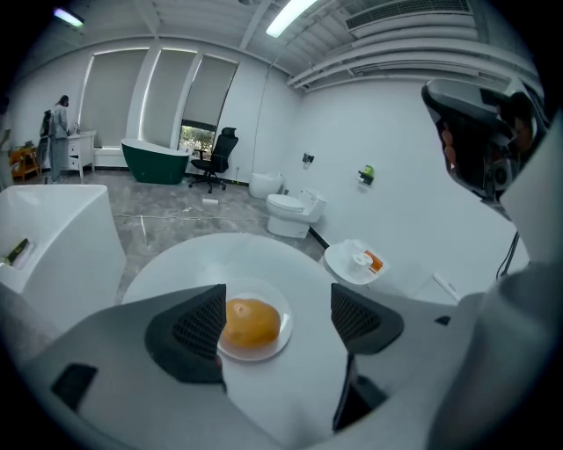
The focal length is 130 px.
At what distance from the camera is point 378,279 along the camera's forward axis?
114.4 centimetres

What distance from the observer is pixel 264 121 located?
7.773 ft

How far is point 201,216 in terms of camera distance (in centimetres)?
144.4

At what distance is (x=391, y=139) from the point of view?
41.49 inches

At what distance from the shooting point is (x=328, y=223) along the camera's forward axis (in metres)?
1.777

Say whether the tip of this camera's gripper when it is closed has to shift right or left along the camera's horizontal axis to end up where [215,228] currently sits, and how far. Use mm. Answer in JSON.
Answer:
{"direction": "left", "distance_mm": 732}

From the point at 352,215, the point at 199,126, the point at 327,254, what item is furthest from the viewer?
the point at 199,126

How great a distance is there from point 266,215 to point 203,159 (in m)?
1.730

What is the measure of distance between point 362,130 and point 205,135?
276.3 centimetres

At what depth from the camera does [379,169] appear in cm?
120.5

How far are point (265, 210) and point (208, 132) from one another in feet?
6.582

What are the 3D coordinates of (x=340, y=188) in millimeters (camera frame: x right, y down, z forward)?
(778, -436, 1628)

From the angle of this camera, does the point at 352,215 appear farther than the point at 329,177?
No

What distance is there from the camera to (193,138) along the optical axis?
83.44 inches

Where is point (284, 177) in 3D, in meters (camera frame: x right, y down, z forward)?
(0.066, -0.954, 2.745)

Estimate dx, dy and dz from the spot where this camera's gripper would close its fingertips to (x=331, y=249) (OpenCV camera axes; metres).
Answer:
(0.339, 0.139, 0.773)

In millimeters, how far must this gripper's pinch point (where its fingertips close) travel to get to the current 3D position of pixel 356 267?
713

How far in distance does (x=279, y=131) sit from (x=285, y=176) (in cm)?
103.0

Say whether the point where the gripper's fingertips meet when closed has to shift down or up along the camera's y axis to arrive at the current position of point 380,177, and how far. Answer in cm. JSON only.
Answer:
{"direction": "up", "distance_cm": 52.7}

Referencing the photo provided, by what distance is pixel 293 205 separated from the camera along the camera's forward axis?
154.8 centimetres

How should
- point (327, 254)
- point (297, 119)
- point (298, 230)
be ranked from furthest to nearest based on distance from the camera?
point (297, 119)
point (298, 230)
point (327, 254)

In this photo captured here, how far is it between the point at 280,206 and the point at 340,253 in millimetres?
824

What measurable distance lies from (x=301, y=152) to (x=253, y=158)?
1048 millimetres

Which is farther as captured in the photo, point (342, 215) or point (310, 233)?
point (310, 233)

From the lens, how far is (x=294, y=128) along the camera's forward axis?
100.26 inches

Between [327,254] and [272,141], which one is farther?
[272,141]

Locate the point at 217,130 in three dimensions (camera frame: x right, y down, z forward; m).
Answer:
(-1.243, -1.785, 2.147)
